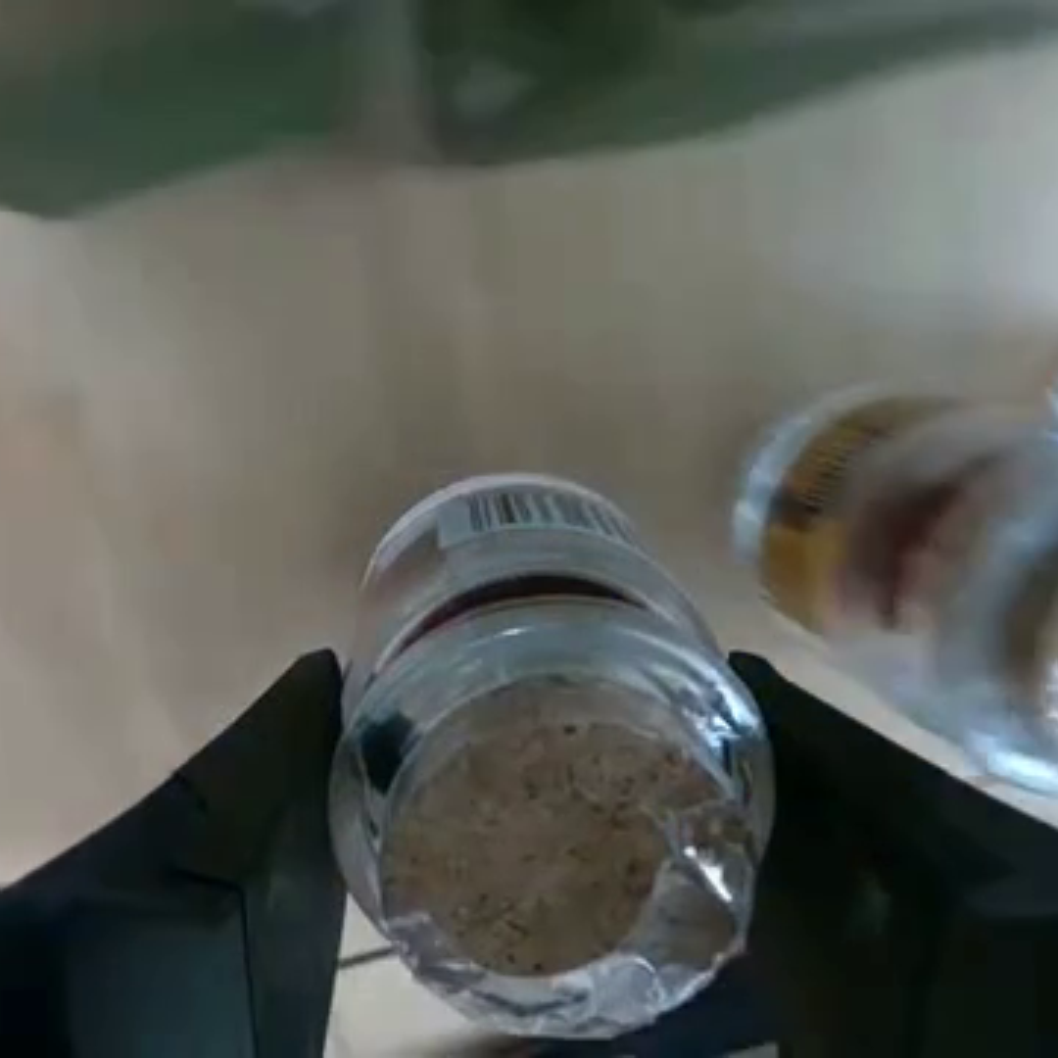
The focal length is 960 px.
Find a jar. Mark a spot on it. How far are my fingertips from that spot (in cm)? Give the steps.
Where the fingertips would meet: pixel (533, 697), depth ≈ 10.9 cm
Jar: pixel (551, 768), depth ≈ 7.1 cm
Forward = object depth − fingertip depth = 7.1 − 10.9 = -3.8 cm
Right of the fingertips ≈ -0.2 cm
Down from the fingertips ≈ -0.1 cm
Distance = √(forward² + right² + down²) = √((-3.8)² + (-0.2)² + (-0.1)²) = 3.8 cm
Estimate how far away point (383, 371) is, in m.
0.176
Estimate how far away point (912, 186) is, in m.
0.180
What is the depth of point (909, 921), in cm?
6.4
